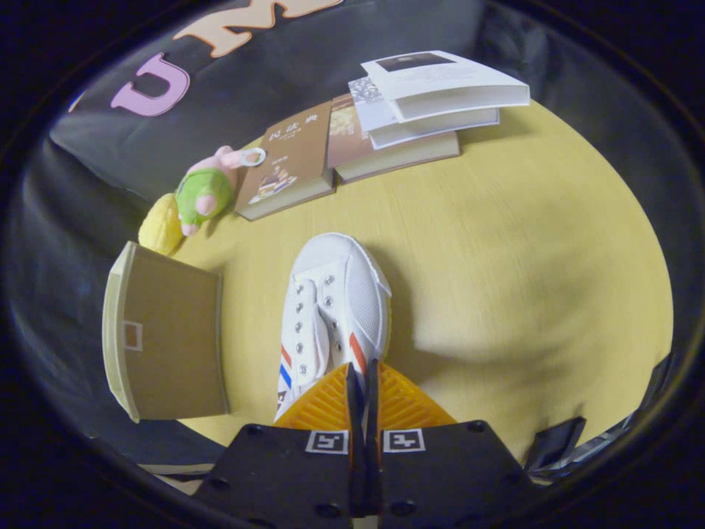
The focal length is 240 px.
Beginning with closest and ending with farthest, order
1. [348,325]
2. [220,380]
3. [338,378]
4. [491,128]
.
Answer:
[338,378], [348,325], [491,128], [220,380]

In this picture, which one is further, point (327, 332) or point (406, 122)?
point (406, 122)

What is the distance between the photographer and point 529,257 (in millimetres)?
186

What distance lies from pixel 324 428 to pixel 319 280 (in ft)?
0.41

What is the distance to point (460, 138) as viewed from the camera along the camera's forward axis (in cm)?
25.3

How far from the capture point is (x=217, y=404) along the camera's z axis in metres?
0.26

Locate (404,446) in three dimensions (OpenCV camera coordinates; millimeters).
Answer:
(16, 68, 55)

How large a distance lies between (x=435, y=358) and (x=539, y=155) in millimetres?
301

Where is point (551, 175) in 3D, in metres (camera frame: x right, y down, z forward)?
(0.227, -0.124, 0.189)

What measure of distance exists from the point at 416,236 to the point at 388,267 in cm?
4.7

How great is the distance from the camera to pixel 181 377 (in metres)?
0.23

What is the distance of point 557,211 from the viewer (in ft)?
0.59

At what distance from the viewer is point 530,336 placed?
16.6 centimetres

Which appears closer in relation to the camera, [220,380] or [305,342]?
[305,342]

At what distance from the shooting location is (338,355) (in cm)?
14.6

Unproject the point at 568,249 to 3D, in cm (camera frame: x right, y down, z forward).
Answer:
(21.3, -2.0, 16.6)

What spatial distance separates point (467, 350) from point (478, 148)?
0.27m

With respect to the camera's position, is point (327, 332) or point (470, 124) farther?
point (470, 124)

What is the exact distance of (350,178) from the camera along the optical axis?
1.017 feet

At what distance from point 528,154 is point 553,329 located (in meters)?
0.23

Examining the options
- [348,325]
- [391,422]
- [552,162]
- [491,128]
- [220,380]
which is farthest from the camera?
[220,380]

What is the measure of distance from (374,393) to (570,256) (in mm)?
228

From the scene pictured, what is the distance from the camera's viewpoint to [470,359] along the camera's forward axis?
186mm
